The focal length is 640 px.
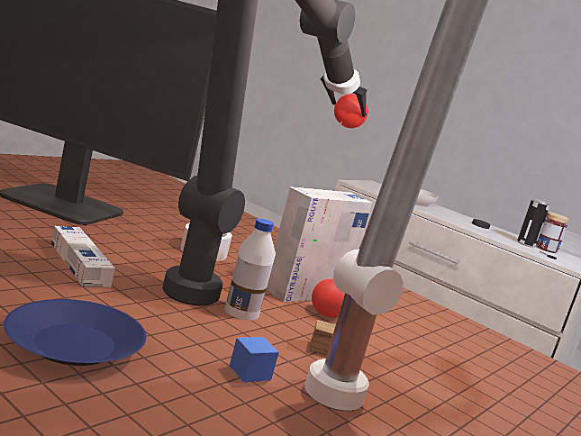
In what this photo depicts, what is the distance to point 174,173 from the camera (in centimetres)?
131.7

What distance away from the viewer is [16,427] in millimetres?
664

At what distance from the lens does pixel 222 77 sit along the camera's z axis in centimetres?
96.2

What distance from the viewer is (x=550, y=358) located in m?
1.26

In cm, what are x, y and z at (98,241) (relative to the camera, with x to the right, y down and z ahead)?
(-37.0, 4.6, 124.6)

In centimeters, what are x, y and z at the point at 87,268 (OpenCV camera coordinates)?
(-32.0, 8.0, 102.1)

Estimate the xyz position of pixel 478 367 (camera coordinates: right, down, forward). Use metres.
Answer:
(0.330, 0.263, 1.120)

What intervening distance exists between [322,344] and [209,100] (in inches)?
16.46

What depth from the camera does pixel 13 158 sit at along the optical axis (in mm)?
1685

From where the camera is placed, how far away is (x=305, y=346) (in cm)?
102.6

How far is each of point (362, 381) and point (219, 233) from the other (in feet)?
1.15

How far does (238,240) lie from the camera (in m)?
1.49

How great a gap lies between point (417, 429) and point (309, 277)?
407 mm

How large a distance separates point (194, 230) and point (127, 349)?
0.879ft

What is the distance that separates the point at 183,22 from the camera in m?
1.26

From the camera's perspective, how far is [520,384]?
1097 millimetres

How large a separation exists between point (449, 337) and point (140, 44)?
843 mm
